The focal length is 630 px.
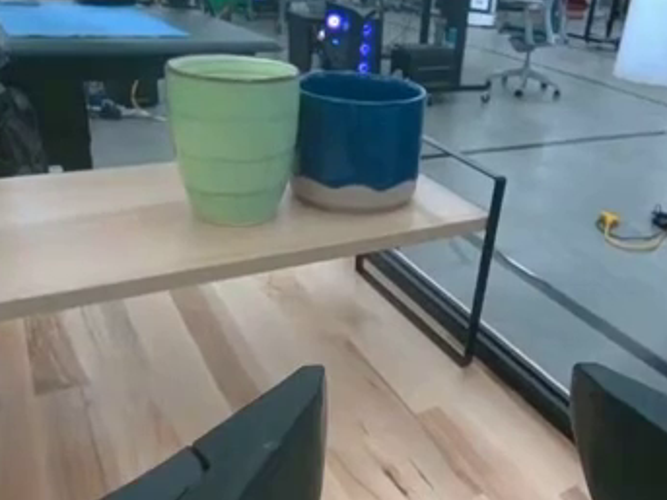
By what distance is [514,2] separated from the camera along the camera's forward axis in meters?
4.787

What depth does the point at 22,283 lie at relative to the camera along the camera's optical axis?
37.2 centimetres

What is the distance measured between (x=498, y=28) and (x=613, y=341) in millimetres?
3745

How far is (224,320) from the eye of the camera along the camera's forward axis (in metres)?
0.616

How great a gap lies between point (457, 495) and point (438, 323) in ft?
0.697

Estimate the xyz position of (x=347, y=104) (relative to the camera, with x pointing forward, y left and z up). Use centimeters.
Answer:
(44.9, -1.1, 10.2)

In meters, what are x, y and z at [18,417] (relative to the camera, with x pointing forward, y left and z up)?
(0.485, 0.233, -0.125)

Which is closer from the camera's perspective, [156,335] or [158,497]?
[158,497]

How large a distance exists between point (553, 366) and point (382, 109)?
1762 millimetres

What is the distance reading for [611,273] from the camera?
259.8cm

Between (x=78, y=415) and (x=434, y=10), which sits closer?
(x=78, y=415)

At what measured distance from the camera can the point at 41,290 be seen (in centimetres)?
36.6

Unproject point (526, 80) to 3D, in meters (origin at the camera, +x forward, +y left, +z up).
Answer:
(5.326, -1.647, 1.440)

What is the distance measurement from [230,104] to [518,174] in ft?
11.199

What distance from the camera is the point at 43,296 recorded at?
14.28 inches

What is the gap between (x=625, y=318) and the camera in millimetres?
2289

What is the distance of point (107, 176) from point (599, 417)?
49.1 cm

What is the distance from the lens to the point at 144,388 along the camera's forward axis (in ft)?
1.707

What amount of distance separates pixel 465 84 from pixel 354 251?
485.7cm

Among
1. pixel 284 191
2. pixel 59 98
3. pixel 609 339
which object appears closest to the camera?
pixel 284 191

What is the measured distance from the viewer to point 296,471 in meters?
0.083

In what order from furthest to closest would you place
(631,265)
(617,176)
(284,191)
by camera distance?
(617,176) → (631,265) → (284,191)
